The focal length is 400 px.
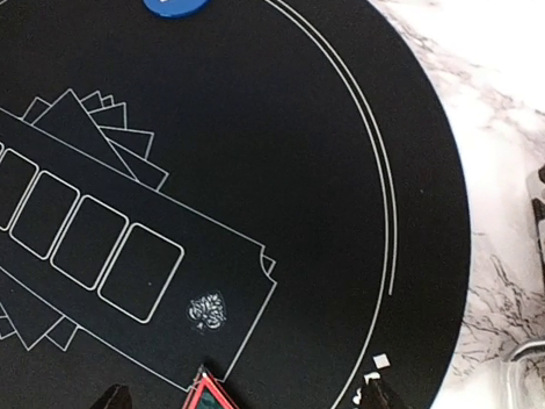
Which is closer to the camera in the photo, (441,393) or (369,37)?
(441,393)

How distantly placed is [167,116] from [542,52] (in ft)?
0.888

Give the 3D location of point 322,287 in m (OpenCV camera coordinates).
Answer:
(0.026, 0.042, 0.202)

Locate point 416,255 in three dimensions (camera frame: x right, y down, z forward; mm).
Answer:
(78, 27, 206)

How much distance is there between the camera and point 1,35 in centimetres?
23.6

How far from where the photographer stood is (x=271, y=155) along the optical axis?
216 millimetres

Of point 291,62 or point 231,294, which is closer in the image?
point 231,294

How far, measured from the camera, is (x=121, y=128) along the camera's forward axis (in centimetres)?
21.9

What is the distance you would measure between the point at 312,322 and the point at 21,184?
0.189 metres

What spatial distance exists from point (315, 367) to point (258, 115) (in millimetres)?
139

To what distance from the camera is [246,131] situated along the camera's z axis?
21.9 centimetres

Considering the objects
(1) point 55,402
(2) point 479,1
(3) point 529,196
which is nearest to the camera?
(1) point 55,402

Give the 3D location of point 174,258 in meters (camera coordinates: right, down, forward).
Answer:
(-0.051, 0.028, 0.204)

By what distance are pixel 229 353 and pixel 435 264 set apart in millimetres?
119

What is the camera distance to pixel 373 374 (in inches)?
7.56

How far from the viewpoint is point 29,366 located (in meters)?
0.189

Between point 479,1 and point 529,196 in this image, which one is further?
point 479,1

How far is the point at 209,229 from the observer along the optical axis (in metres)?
0.208

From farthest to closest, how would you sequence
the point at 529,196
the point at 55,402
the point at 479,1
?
the point at 479,1 → the point at 529,196 → the point at 55,402

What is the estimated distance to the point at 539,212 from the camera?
0.677 ft

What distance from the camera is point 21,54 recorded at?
232mm

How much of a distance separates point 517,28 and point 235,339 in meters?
0.289

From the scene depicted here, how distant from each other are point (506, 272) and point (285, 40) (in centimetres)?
19.2
